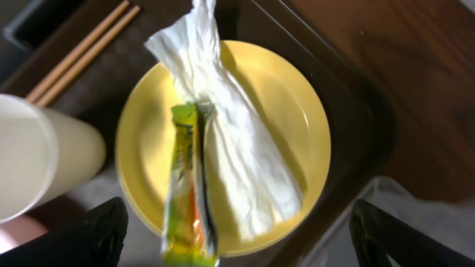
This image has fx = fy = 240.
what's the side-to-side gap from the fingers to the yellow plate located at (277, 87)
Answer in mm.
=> right 39mm
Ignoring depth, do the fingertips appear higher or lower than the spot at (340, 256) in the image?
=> higher
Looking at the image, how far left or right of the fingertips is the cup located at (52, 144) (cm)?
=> left 10.8cm
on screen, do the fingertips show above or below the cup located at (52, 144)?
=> below
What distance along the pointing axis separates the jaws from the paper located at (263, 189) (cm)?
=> 9.8cm
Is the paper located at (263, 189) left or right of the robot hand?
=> right
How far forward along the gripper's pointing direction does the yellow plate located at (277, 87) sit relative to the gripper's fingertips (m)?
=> 0.152m
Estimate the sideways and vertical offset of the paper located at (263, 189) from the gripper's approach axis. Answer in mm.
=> right 24mm / down 61mm
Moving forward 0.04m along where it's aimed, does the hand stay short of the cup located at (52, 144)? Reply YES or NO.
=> YES
